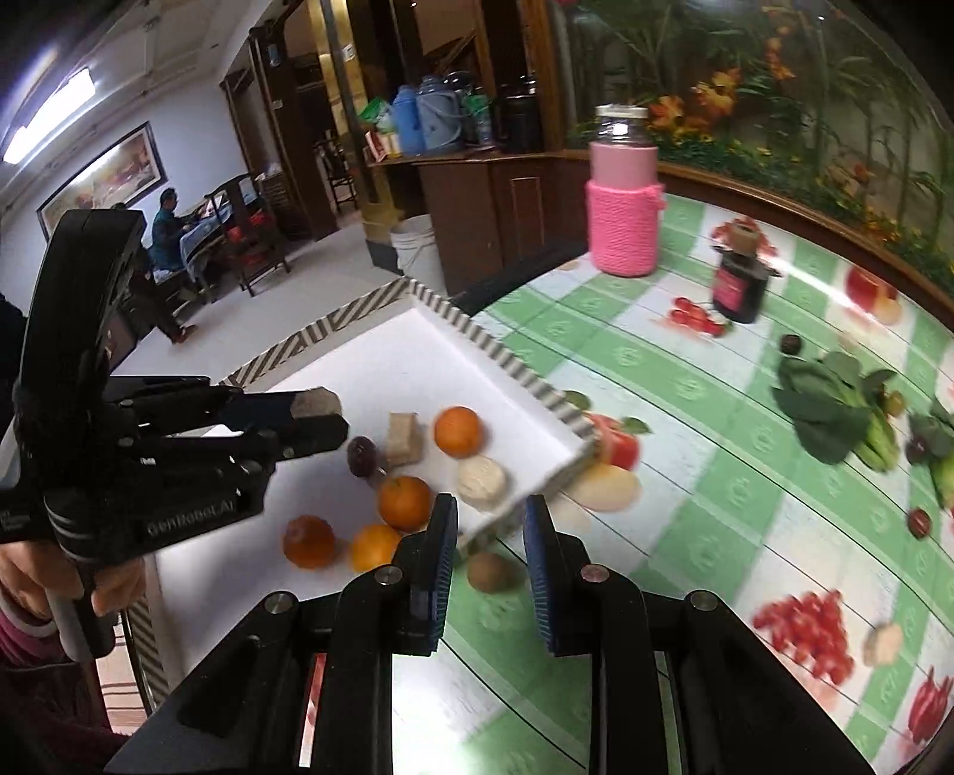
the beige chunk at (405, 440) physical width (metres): 0.023
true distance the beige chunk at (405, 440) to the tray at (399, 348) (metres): 0.113
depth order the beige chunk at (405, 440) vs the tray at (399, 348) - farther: tray
